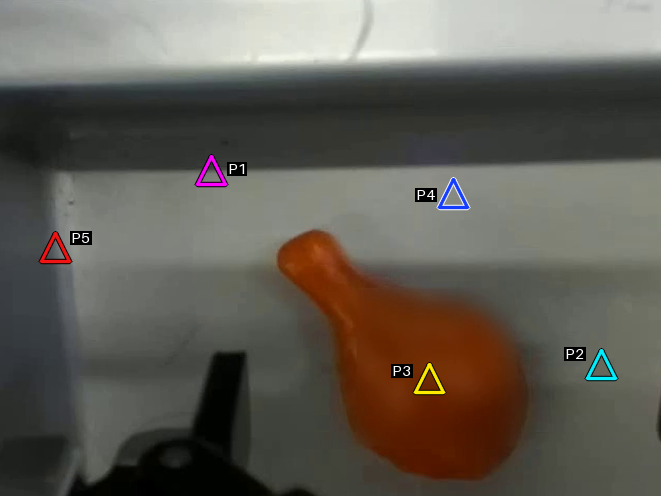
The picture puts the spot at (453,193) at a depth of 19.7 cm.
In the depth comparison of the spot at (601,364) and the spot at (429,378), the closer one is the spot at (429,378).
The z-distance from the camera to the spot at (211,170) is 20.1 cm.
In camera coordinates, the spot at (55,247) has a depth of 20.7 cm.
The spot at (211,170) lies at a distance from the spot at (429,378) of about 7.9 cm.
